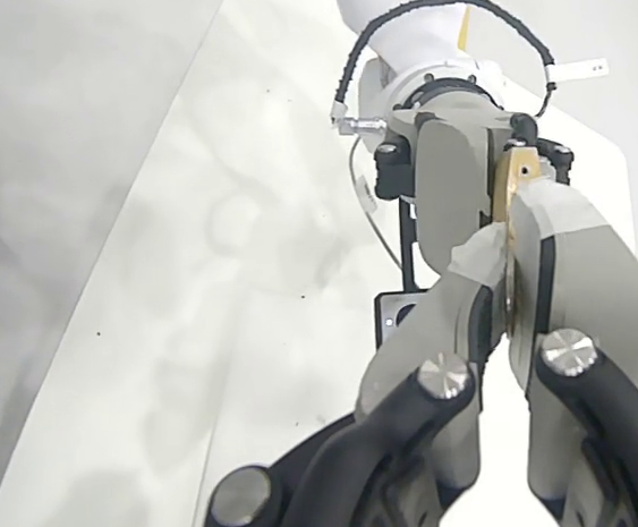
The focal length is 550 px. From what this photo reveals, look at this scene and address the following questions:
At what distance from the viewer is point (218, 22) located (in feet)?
1.790

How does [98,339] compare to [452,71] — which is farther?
[98,339]

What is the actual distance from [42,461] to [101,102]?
109.3cm

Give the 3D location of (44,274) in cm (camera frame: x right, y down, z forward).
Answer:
(-49.9, 1.9, 116.1)

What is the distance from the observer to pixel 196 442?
41.2 centimetres

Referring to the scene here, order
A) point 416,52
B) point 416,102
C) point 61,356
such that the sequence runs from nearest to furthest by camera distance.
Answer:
point 416,102 < point 416,52 < point 61,356

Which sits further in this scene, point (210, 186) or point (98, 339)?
point (210, 186)

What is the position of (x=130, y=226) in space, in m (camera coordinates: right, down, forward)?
(-0.137, -0.029, 0.455)

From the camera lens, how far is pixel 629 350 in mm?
89

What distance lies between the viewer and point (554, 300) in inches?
3.77

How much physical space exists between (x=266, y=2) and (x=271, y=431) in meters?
0.423

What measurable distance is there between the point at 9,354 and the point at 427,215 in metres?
1.078

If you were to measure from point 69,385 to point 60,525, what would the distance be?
0.276 ft

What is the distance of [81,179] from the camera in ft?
4.104

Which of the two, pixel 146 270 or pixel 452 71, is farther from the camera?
pixel 146 270

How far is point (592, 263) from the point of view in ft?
0.302

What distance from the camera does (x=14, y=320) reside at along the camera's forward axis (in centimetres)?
111.7

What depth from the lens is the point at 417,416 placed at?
0.274ft

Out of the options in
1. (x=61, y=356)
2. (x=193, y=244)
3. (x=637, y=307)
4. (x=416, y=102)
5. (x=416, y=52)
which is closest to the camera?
(x=637, y=307)

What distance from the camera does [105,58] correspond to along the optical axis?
1361 mm

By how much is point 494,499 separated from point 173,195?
37.6cm

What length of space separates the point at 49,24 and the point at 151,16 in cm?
22.8

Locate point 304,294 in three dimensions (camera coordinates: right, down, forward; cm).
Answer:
(-0.9, 2.6, 47.7)
